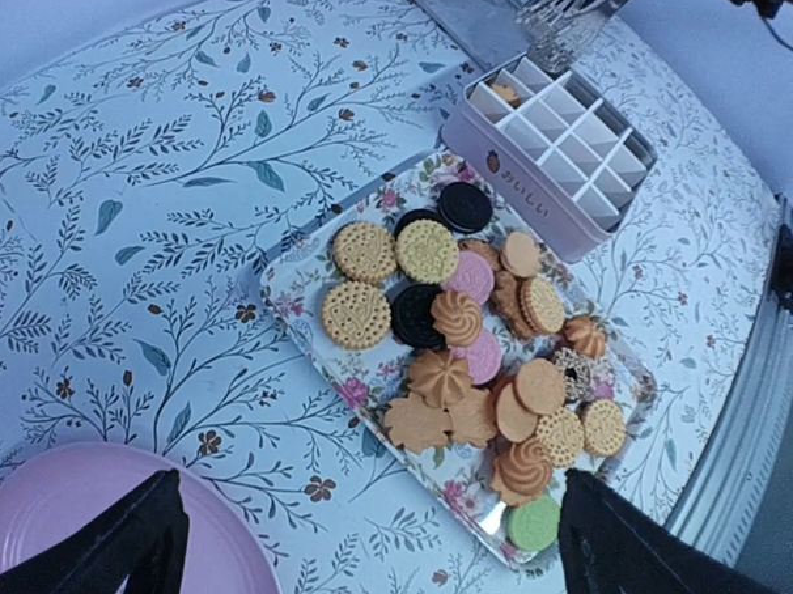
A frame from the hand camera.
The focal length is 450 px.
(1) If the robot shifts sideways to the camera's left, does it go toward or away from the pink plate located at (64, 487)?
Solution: Toward
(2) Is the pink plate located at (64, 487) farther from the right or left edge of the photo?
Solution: Right
